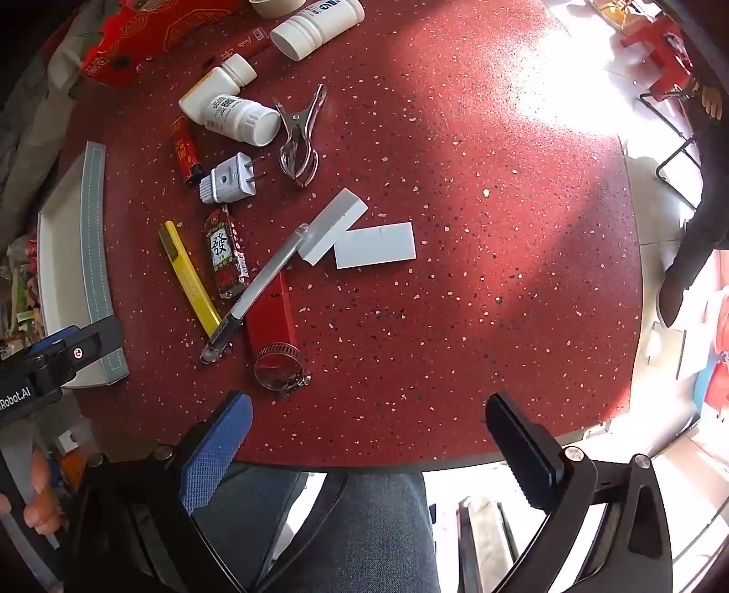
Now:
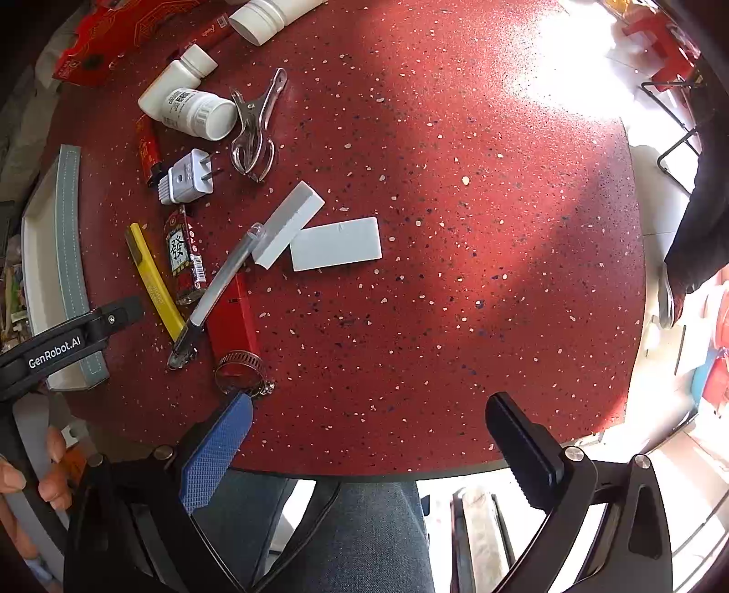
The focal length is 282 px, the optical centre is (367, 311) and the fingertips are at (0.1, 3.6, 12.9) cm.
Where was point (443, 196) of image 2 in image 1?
[467, 206]
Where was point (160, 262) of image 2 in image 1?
[196, 259]
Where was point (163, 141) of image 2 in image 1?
[201, 144]
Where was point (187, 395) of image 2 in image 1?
[215, 390]
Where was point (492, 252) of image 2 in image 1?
[509, 254]
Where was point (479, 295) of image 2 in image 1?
[498, 292]
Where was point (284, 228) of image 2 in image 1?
[332, 228]
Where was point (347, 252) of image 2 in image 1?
[386, 252]
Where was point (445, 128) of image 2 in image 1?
[468, 147]
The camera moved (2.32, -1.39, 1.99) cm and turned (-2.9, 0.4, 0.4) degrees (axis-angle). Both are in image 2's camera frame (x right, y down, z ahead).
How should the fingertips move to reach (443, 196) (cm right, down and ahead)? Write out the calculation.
Match in image 1: (467, 206)
Lens distortion: too large to triangulate
Depth: about 15.9 cm
Right of the camera: about 4.7 cm
Down from the camera: about -7.1 cm
Offset = (right, down, depth) - fingertips = (4.7, -7.1, 15.9) - (0.1, 3.6, 12.9) = (4.6, -10.7, 3.0) cm
Would the fingertips close on that exact spot? no
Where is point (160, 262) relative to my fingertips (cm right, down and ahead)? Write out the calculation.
Match in image 1: (196, 259)
Lens distortion: too large to triangulate
Depth: about 18.4 cm
Right of the camera: about -17.1 cm
Down from the camera: about -4.0 cm
Offset = (right, down, depth) - fingertips = (-17.1, -4.0, 18.4) - (0.1, 3.6, 12.9) = (-17.2, -7.6, 5.5) cm
Would the fingertips close on that exact spot? no
